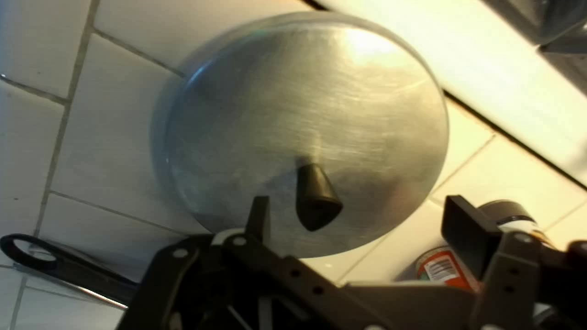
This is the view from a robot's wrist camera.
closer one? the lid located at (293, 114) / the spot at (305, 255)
the lid located at (293, 114)
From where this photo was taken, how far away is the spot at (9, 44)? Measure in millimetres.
158 millimetres
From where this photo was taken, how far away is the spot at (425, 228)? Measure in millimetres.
257 millimetres
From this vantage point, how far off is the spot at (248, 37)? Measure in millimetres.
144 millimetres
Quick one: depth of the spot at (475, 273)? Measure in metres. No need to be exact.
0.14 metres
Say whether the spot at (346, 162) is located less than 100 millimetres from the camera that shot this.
no
